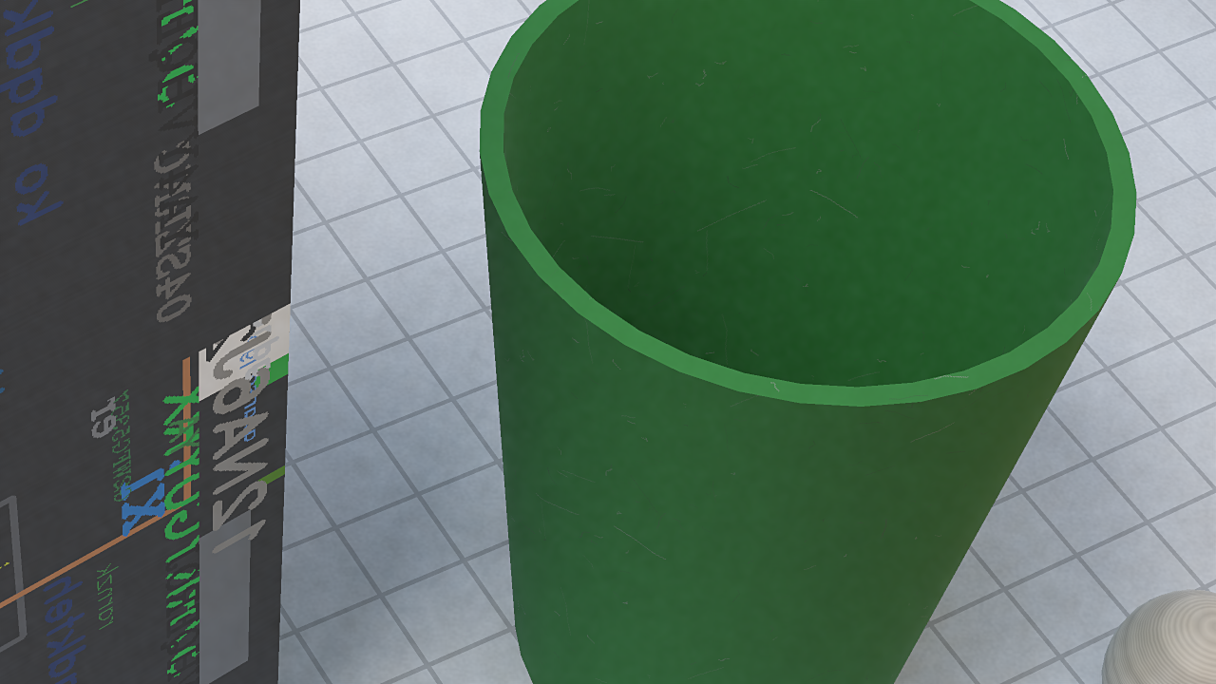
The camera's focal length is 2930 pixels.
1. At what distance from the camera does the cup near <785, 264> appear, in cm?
43cm
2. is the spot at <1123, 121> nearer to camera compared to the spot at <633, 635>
nope
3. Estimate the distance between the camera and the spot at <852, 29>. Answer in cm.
40cm
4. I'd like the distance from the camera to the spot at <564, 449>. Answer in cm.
37cm
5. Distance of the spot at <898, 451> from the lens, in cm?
35cm
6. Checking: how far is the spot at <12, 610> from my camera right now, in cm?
35cm
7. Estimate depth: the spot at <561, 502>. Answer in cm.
38cm
